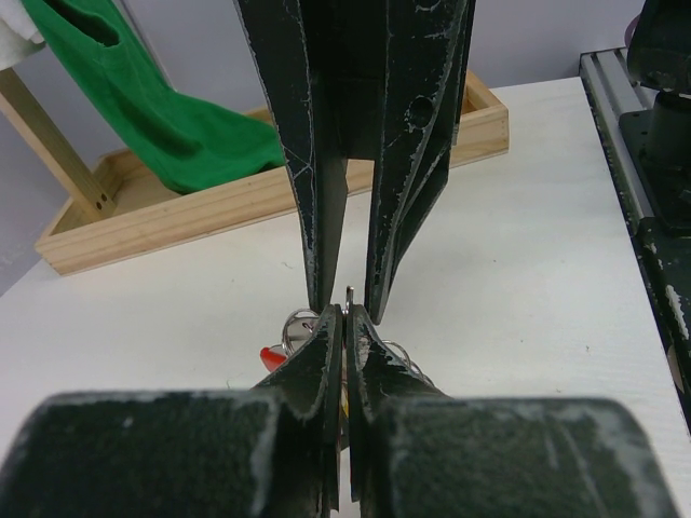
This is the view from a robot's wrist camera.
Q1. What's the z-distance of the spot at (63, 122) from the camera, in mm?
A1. 641 millimetres

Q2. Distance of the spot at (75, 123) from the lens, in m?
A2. 0.654 metres

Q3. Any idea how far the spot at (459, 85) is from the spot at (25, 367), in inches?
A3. 18.8 inches

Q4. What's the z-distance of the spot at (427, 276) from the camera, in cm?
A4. 36.7 centimetres

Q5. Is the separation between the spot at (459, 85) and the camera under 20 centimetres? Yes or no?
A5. yes

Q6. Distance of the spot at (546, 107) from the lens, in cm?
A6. 53.2 centimetres

